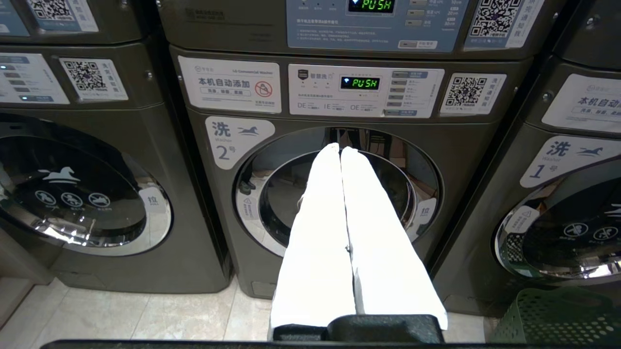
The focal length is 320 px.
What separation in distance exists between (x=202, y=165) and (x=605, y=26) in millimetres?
871

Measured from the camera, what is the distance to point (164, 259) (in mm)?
1060

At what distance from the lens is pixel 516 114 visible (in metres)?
0.665

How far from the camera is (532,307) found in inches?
37.55

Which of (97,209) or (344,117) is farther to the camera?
(97,209)

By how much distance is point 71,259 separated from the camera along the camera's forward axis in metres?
1.085

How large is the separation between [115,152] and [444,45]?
738 millimetres

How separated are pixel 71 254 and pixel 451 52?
127.2 centimetres

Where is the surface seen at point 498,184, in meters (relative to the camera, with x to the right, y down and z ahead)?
(0.452, 0.016, 0.765)

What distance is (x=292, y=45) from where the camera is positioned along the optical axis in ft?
1.763

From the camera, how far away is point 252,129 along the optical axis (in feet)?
2.197

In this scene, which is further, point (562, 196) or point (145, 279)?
point (145, 279)

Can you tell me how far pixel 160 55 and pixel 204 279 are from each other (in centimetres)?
83.1

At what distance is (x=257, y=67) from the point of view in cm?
57.0

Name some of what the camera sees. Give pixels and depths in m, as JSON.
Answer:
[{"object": "green laundry basket", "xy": [558, 315], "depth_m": 0.946}]

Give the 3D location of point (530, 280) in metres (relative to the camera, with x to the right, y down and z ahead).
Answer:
(0.673, 0.319, 0.969)

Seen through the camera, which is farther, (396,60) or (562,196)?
(562,196)

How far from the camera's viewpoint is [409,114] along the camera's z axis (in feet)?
2.062
